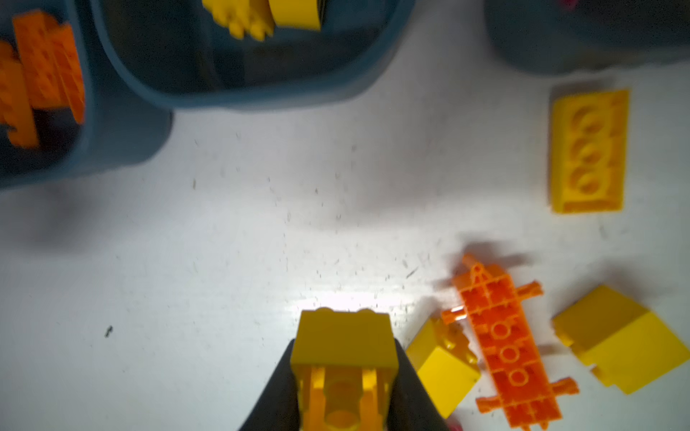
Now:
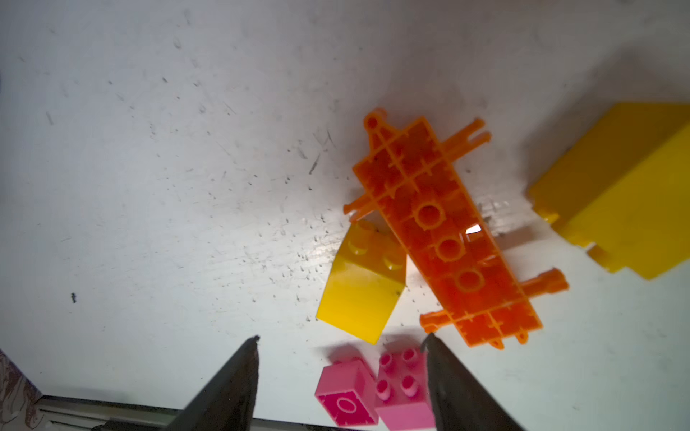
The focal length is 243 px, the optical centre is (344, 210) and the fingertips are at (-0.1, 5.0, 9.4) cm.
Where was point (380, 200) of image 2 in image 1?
[471, 314]
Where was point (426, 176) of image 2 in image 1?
[502, 306]
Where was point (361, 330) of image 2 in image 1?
[441, 402]
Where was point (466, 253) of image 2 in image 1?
[519, 358]
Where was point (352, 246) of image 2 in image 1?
[446, 341]
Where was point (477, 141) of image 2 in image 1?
[535, 293]
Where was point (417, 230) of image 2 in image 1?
[490, 337]
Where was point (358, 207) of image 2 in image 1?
[453, 314]
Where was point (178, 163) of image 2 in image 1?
[299, 244]
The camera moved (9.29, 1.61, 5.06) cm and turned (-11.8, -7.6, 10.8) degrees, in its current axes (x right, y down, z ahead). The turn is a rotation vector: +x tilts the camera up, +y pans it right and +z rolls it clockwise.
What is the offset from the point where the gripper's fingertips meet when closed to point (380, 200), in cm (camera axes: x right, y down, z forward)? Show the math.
Same point in image 1: (471, 314)
Lens distortion: small
Corrected for the turn = (471, 314) rotated by (11.8, 7.6, -10.8) degrees = (520, 237)
Parallax in x = 520 - 380 = 140 px
Pixels from centre = 520 - 344 = 176 px
Depth = (focal length × move right - pixels from centre × move ahead) / parallax = (243 × 9.29 - 176 × 5.06) / 140 = (2257.47 - 890.56) / 140 = 1366.91 / 140 = 9.8 cm
Right of the camera = (x - centre x) × depth / focal length = (380 - 344) × 9.8 / 243 = 1.5 cm
Down from the camera = (y - centre y) × depth / focal length = (200 - 210) × 9.8 / 243 = -0.4 cm
Offset = (right, down, depth) - fingertips = (1.5, -0.4, 9.8) - (-0.1, 5.0, 9.4) = (1.6, -5.4, 0.4) cm
Would closing now pinch that exact spot? no
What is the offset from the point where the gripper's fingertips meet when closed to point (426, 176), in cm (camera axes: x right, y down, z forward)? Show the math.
Same point in image 1: (502, 306)
Lens distortion: small
Corrected for the turn = (502, 306) rotated by (11.8, 7.6, -10.8) degrees = (555, 224)
Parallax in x = 555 - 426 = 129 px
Pixels from centre = 555 - 344 = 211 px
Depth = (focal length × move right - pixels from centre × move ahead) / parallax = (243 × 9.29 - 211 × 5.06) / 129 = (2257.47 - 1067.66) / 129 = 1189.81 / 129 = 9.2 cm
Right of the camera = (x - centre x) × depth / focal length = (426 - 344) × 9.2 / 243 = 3.1 cm
Down from the camera = (y - centre y) × depth / focal length = (176 - 210) × 9.2 / 243 = -1.3 cm
Offset = (right, down, depth) - fingertips = (3.1, -1.3, 9.2) - (-0.1, 5.0, 9.4) = (3.2, -6.3, -0.2) cm
Would closing now pinch that exact spot? no
